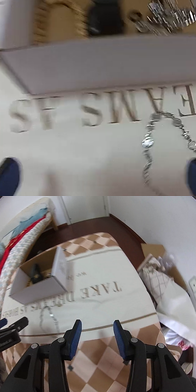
Question: Judging from the image, how far is the spot at pixel (157, 9) from the white cardboard box near (119, 66)?
Answer: 0.101 metres or so.

Question: Of the black watch near (104, 8) and the spot at pixel (132, 29), which is a longer way from the camera?
Answer: It's the spot at pixel (132, 29).

Question: Looking at this photo, what's the depth of the white cardboard box near (119, 66)?
Answer: The depth is 0.147 metres.

Question: In this picture, how far from the camera is the cream table cloth near (65, 151)?
Answer: Maybe 0.165 metres.

